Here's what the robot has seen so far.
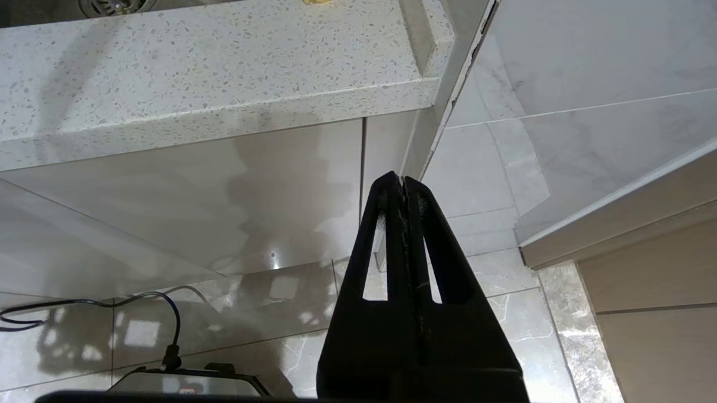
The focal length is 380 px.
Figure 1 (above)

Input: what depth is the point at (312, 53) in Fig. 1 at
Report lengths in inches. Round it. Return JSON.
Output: {"answer_in": 12}
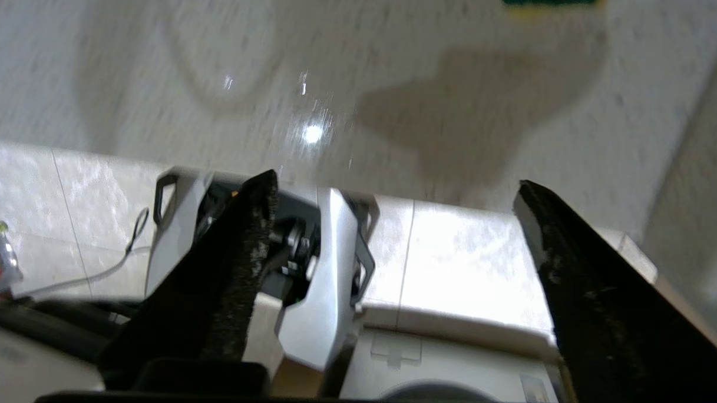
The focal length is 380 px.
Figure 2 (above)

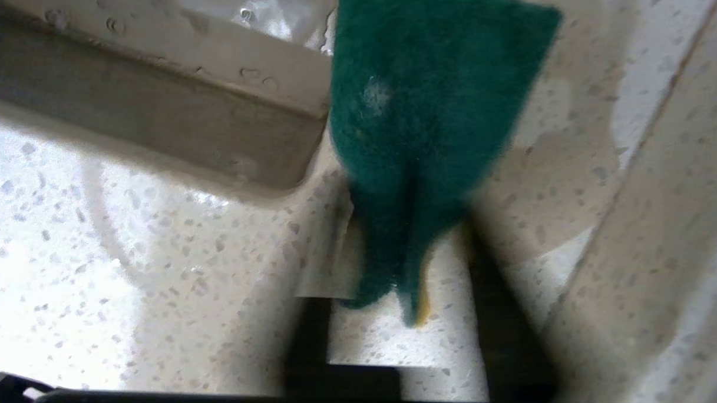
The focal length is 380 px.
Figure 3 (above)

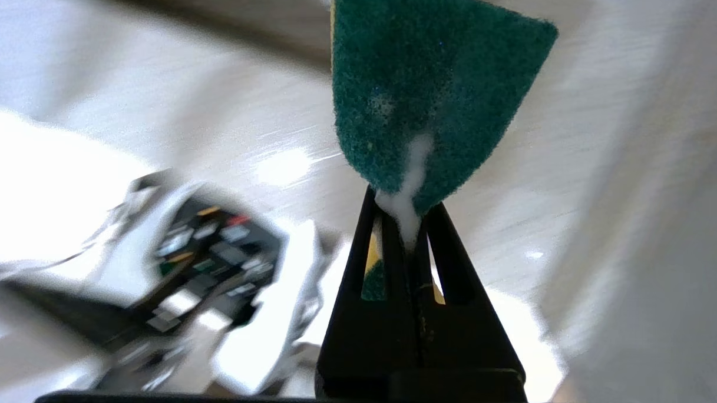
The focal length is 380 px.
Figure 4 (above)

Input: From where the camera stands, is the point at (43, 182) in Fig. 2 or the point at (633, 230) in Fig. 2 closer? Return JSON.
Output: {"answer": "point at (633, 230) in Fig. 2"}
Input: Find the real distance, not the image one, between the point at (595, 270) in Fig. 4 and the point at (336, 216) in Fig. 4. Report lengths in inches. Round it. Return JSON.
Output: {"answer_in": 6}
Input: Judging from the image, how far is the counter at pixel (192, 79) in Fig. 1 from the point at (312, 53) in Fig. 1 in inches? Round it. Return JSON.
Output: {"answer_in": 4}
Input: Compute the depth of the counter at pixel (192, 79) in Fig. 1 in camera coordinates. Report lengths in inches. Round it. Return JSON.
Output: {"answer_in": 11}
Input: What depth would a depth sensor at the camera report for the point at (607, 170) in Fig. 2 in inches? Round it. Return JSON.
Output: {"answer_in": 7}
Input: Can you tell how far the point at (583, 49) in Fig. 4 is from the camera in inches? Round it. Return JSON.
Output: {"answer_in": 9}
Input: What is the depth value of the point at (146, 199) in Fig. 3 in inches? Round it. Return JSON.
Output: {"answer_in": 5}
